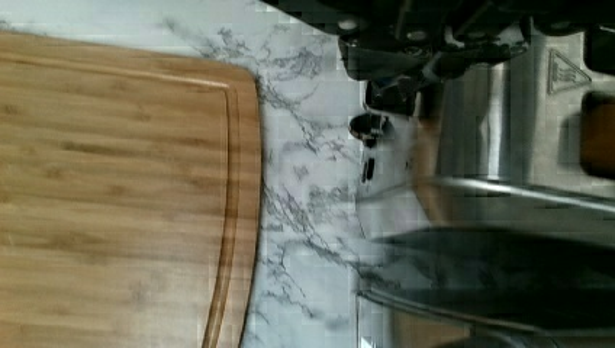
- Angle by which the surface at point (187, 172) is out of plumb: 88 deg
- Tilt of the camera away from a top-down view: 10 deg
